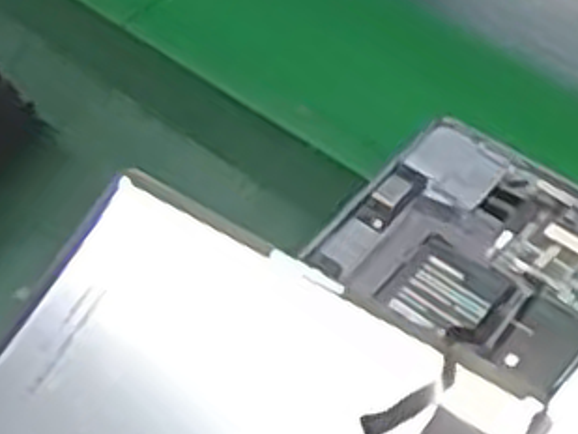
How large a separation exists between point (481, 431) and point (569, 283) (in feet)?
0.308

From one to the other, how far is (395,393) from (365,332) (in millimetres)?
36

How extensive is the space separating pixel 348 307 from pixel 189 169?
0.150 metres

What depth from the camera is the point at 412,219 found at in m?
0.602

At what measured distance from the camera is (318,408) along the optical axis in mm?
534

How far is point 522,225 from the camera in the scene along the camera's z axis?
1.937 ft

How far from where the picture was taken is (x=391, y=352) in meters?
0.540

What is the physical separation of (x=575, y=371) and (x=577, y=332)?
20 mm

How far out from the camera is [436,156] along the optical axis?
2.030 feet

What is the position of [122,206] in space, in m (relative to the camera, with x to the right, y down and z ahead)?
(-0.083, -0.005, 0.614)

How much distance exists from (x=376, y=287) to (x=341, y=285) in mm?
20

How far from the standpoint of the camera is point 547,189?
0.600 metres

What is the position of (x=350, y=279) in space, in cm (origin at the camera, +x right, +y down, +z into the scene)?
(3.0, 3.0, 59.0)

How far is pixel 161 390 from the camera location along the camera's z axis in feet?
1.858

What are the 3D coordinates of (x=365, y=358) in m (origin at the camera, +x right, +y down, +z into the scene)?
(0.034, 0.063, 0.541)

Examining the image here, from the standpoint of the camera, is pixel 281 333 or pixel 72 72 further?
pixel 72 72

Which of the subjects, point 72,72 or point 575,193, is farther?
point 72,72

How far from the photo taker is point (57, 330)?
0.598 meters

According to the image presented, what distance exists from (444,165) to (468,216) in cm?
3.2

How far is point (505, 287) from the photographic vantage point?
56.7 centimetres
